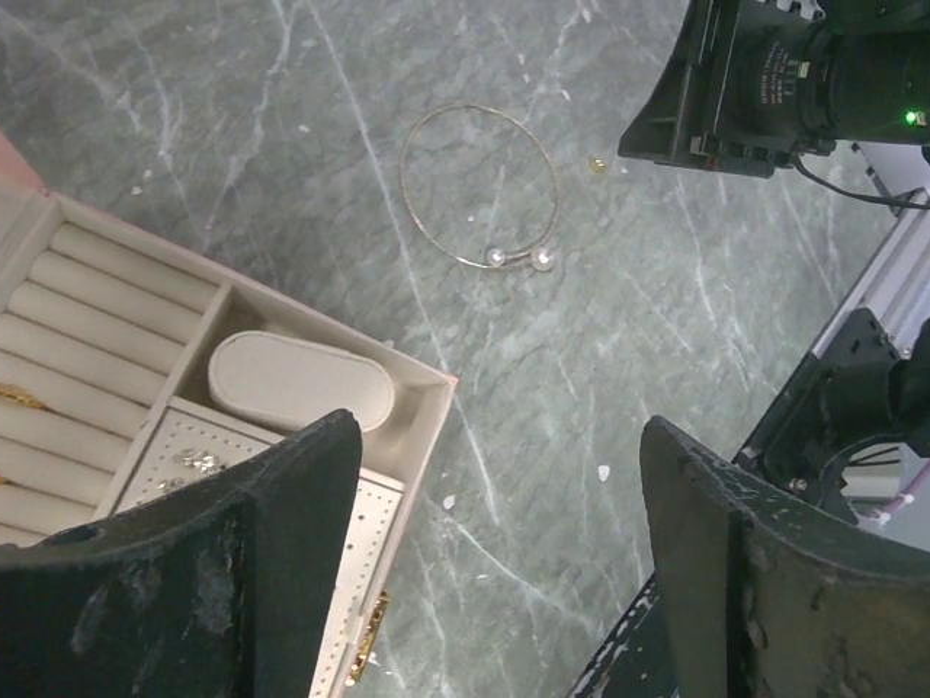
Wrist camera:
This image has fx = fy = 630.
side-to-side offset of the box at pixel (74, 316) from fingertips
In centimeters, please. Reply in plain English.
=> Laterally, the box at pixel (74, 316) lies away from the gripper tips by 16.2 centimeters to the left.
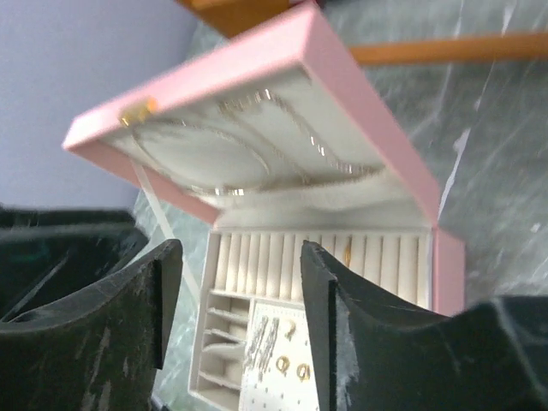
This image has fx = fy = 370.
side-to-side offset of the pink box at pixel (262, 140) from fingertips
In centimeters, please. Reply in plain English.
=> Laterally, the pink box at pixel (262, 140) lies away from the gripper tips by 1.0 centimeters to the right.
